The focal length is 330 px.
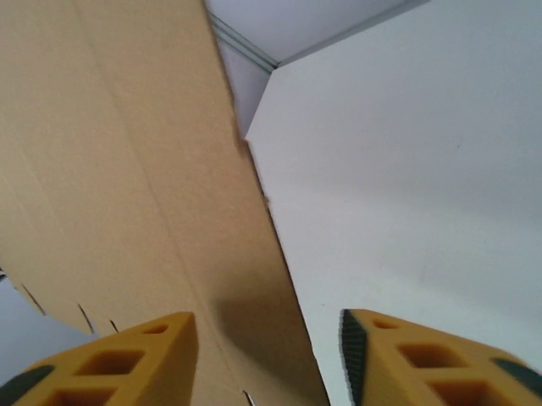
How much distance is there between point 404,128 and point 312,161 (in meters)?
0.179

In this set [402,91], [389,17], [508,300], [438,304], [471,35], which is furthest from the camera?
[389,17]

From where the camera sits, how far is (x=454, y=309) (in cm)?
29.7

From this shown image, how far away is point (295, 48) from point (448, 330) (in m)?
0.691

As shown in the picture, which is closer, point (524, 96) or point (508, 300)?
point (508, 300)

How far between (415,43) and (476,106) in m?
0.169

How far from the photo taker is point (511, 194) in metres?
0.293

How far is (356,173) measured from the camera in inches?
18.39

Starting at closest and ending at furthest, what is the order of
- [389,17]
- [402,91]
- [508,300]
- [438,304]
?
[508,300] → [438,304] → [402,91] → [389,17]

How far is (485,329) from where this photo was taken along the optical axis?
0.272m

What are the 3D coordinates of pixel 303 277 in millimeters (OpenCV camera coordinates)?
(44, 109, 477)

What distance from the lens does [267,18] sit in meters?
0.715

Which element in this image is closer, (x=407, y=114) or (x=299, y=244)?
(x=407, y=114)

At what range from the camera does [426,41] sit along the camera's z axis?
0.452 meters

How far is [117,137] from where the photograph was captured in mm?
95

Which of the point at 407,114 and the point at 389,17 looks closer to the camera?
the point at 407,114

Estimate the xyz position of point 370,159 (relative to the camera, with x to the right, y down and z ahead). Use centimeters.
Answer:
(13.4, -5.9, 45.5)

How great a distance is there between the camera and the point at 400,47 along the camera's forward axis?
489 millimetres

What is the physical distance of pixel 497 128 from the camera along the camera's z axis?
326mm

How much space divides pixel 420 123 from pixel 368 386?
15.74 inches

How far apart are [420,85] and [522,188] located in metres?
0.203

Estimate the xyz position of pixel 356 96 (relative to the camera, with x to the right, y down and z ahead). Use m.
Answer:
(0.136, -0.171, 0.534)

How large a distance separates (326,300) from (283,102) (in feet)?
1.583
